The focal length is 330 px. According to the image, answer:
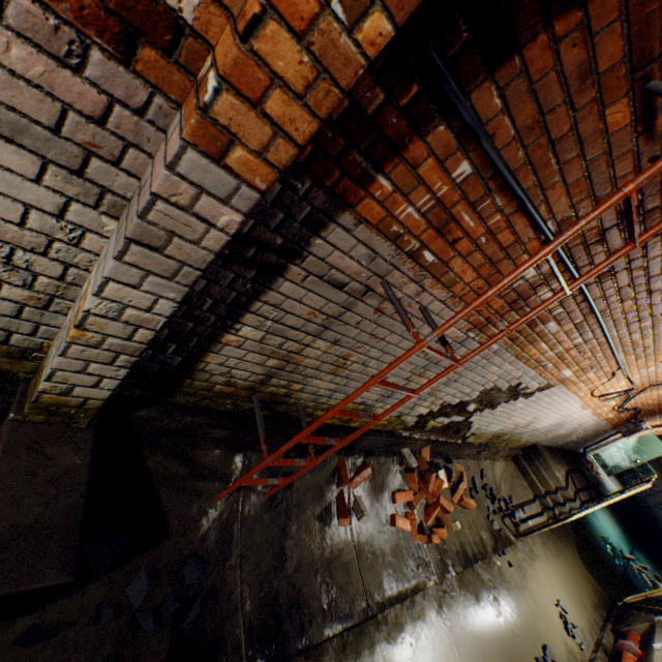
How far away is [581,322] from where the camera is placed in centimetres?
298

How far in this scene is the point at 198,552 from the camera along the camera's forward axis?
2.18 m

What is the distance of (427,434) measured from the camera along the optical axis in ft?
14.5

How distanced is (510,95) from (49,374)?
2.10 metres

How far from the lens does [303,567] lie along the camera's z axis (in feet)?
8.75

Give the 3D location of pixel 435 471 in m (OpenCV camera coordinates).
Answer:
(1.49, 1.98, 4.69)

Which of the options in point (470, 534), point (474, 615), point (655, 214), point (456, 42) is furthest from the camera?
point (470, 534)

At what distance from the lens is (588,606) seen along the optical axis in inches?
250

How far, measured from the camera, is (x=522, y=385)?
12.9 feet

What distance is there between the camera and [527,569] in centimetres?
561

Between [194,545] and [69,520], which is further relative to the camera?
[194,545]

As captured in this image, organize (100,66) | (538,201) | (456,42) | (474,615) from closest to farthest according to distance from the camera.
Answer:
(100,66), (456,42), (538,201), (474,615)

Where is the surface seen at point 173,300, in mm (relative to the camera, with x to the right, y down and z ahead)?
(-605, -117, 1270)

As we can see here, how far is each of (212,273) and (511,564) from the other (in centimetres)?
643

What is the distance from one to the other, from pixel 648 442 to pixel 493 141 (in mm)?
15874

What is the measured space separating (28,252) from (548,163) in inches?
84.2

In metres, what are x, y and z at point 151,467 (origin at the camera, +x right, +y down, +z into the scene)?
(-1.14, 0.86, 2.10)

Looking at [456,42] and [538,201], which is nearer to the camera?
[456,42]

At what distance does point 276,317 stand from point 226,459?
130cm

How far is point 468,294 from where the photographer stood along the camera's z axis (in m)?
2.18

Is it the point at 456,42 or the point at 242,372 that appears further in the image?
the point at 242,372

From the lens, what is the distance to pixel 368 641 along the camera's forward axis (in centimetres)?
283

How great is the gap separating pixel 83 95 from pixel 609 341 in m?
4.42
